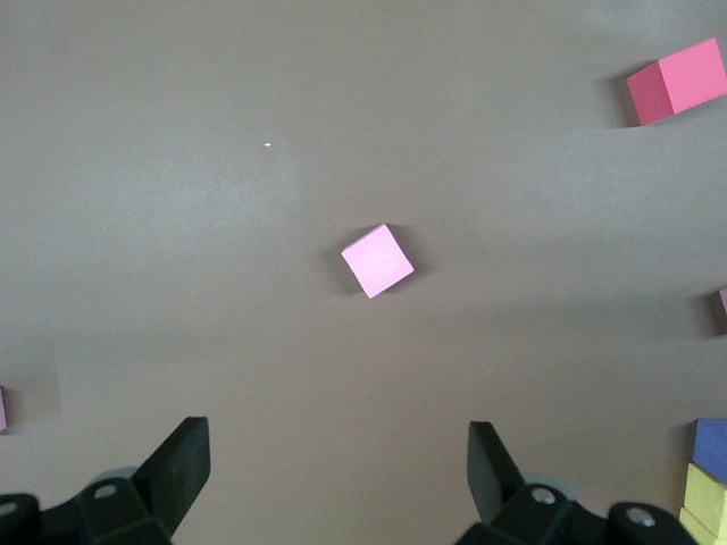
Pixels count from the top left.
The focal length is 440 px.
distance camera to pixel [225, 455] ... 0.60 meters
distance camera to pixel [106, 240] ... 0.56 meters
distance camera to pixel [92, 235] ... 0.56 meters
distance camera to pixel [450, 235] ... 0.55 meters
